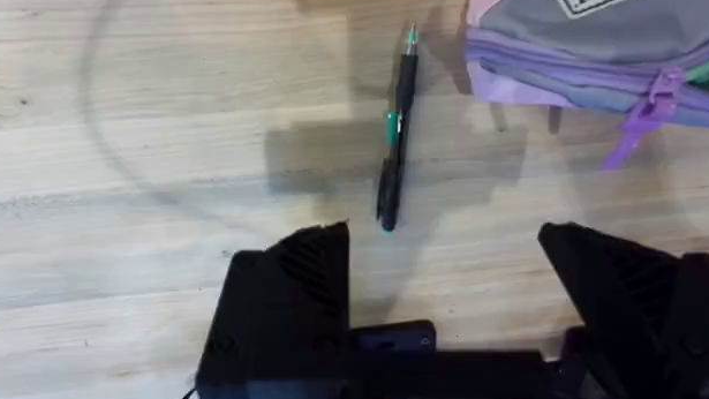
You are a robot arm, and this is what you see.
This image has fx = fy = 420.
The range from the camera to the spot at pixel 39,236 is 30.1 cm.
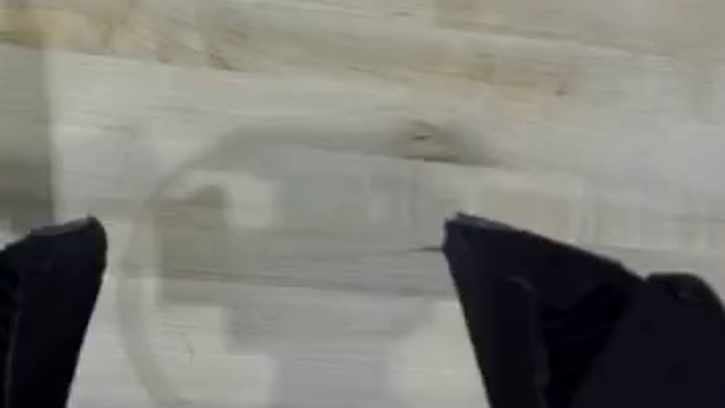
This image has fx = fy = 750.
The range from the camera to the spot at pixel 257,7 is 48.1 cm.
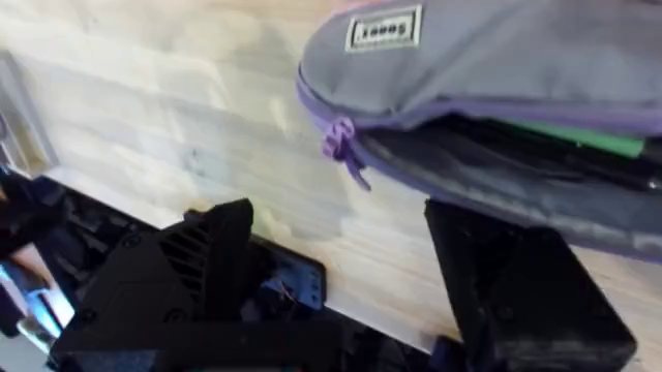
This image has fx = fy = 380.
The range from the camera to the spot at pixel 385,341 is 41.7 cm.
